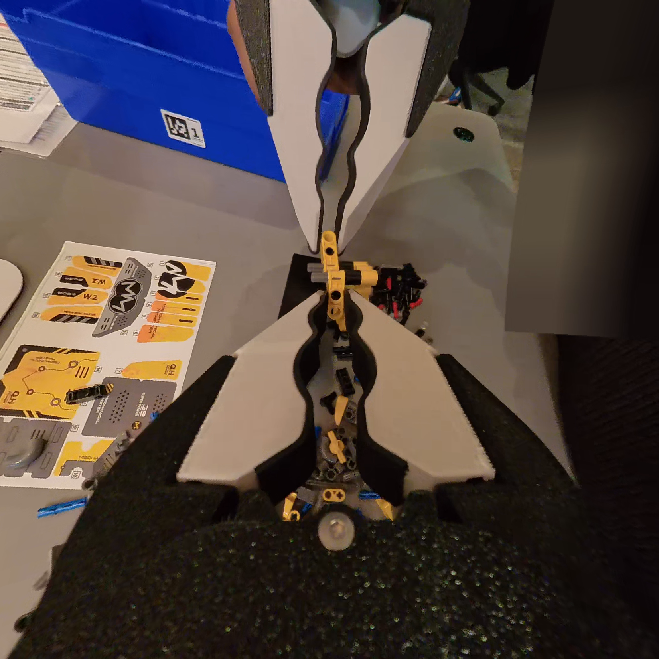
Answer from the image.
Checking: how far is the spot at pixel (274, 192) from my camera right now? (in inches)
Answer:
Approximately 14.2 inches
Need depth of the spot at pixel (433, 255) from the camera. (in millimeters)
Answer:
Approximately 353 millimeters
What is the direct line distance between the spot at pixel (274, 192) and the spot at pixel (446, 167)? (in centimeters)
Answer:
Approximately 24.4 centimeters
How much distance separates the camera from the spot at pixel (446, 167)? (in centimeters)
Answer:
Approximately 43.2 centimeters
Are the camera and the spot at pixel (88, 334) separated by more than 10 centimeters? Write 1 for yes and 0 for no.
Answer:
1
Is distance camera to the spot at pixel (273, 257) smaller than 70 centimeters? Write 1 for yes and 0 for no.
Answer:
1
